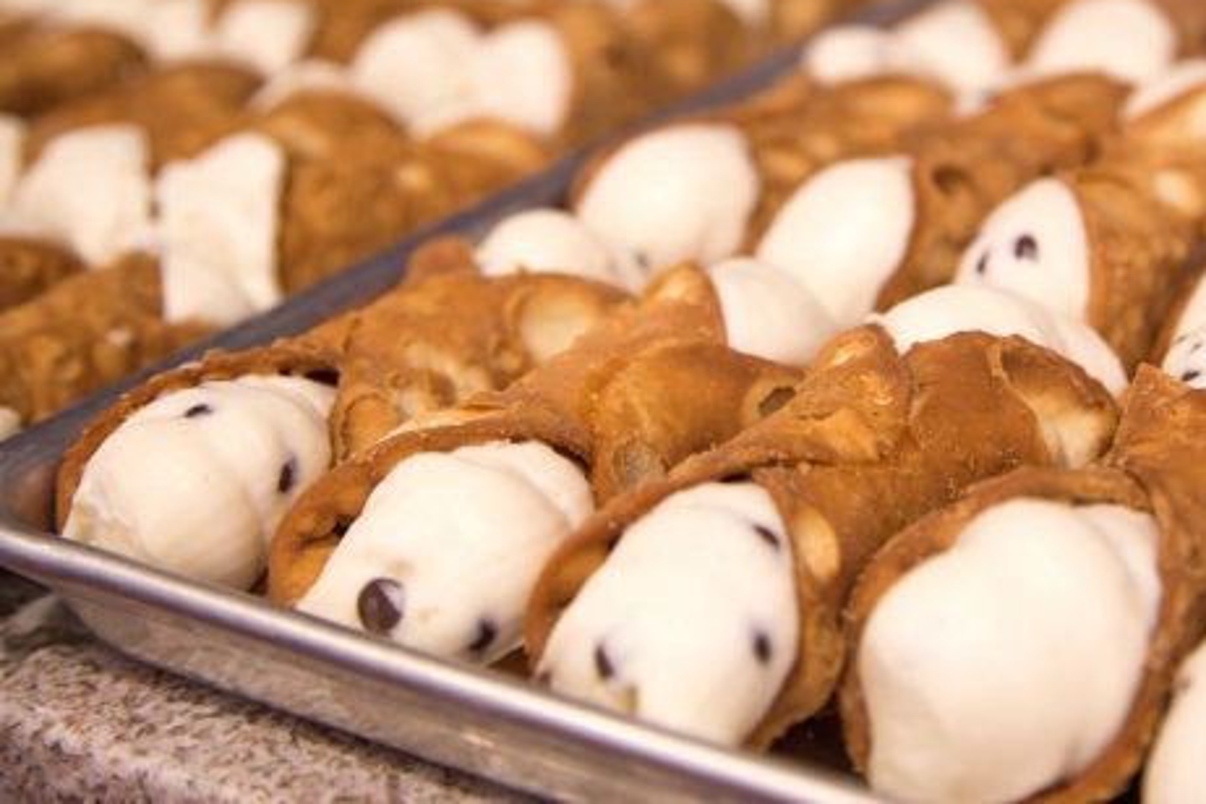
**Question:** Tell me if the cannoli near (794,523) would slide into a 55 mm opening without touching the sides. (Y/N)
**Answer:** Y

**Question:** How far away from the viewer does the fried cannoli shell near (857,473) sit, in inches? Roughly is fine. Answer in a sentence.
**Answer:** The camera sees the fried cannoli shell near (857,473) at a depth of 17 in.

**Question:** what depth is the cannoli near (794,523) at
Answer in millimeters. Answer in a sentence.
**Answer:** The distance from the camera to the cannoli near (794,523) is 423 mm.

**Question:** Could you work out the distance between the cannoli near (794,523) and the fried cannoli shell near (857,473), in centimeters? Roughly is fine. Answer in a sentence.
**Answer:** The fried cannoli shell near (857,473) lies at a distance from the cannoli near (794,523) of about 2 cm.

